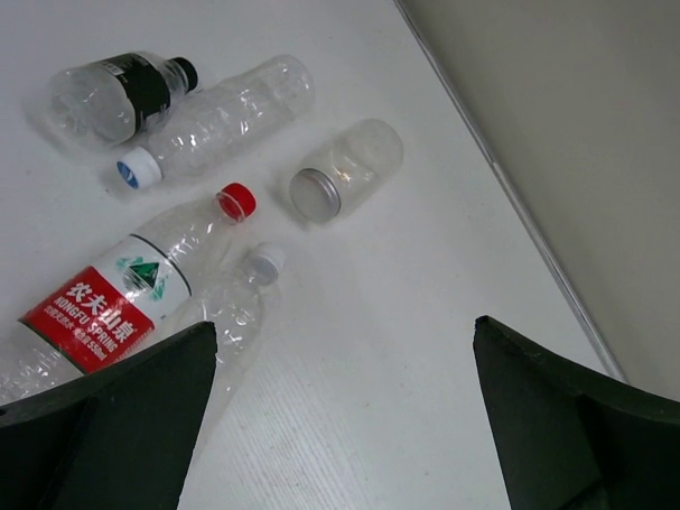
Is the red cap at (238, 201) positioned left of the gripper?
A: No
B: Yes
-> B
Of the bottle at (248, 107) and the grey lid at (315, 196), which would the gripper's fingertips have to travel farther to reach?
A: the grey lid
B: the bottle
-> B
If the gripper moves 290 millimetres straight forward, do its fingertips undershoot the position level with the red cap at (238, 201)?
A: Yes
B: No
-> B
